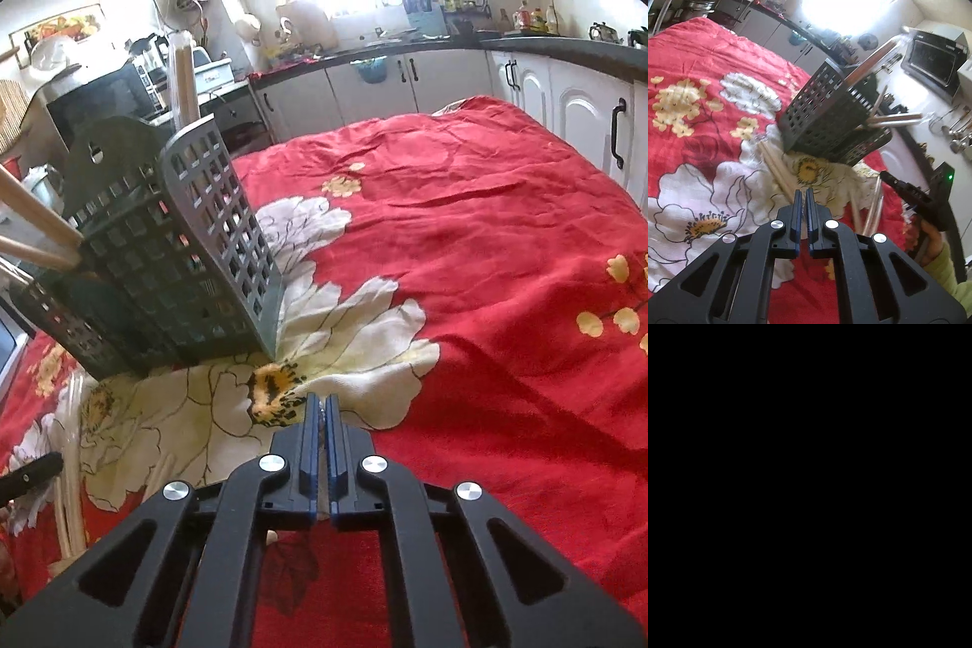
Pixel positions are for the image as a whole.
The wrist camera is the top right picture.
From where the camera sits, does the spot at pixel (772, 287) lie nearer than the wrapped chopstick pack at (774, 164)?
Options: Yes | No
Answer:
Yes
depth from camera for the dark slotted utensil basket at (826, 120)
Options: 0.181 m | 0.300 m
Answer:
0.181 m
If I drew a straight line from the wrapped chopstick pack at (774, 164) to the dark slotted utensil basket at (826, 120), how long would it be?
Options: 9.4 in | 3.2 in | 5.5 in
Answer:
3.2 in
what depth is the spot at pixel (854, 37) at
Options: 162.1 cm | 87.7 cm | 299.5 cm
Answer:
162.1 cm
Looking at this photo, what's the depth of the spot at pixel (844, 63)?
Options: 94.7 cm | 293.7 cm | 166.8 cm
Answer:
166.8 cm
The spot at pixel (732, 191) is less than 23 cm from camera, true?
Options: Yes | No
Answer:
Yes
